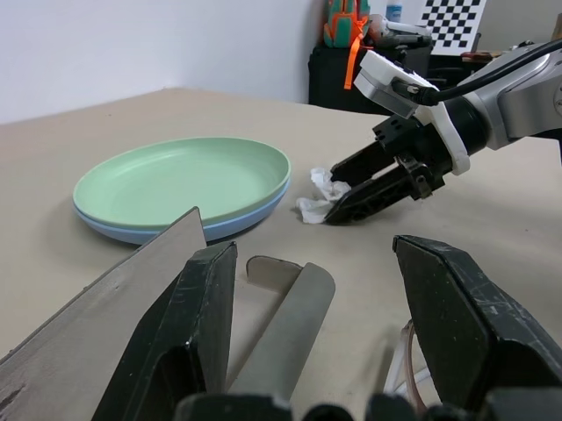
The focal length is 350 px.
<question>Is the light blue plate at x=123, y=231 more than 38 cm from where the picture was taken?</question>
<answer>no</answer>
<question>Range to pixel x=520, y=63?</question>
<answer>21.8 cm</answer>
<question>Could you estimate how far pixel x=354, y=301 is from the camera?</question>
<answer>22.1 cm</answer>
<question>depth of pixel x=90, y=186</question>
<answer>32.7 cm</answer>
